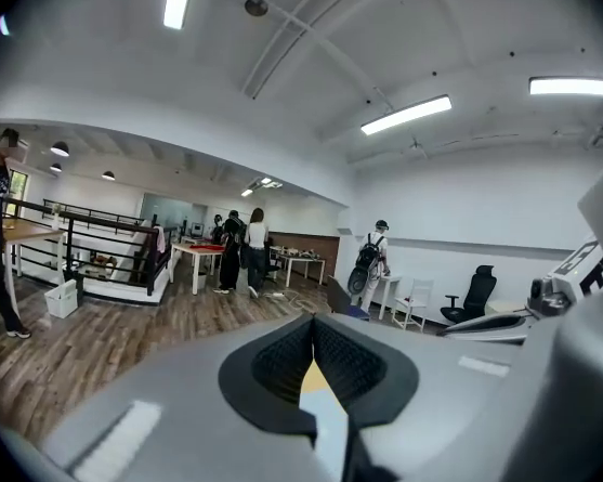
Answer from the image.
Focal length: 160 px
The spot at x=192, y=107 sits 1.79 meters from the camera.
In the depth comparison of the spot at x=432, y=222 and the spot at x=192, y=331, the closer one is the spot at x=192, y=331.
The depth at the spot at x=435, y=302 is 2.36 meters.
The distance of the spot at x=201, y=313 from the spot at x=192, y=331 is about 0.46 meters.
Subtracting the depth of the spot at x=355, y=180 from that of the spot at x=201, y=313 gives -1.96 meters.
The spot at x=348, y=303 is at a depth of 1.52 meters.
